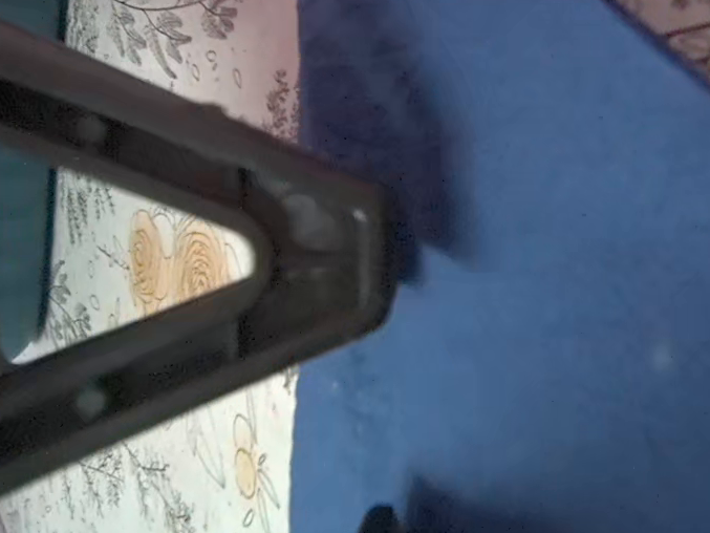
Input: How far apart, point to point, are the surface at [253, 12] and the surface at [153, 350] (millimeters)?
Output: 102 mm.
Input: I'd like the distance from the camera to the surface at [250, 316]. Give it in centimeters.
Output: 8.0 cm.
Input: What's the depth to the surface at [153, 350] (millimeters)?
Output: 79 mm.
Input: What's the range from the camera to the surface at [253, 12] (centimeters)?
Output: 16.0 cm.
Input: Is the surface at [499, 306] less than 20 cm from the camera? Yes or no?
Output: Yes.
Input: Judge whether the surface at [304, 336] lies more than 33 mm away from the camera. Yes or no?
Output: Yes.
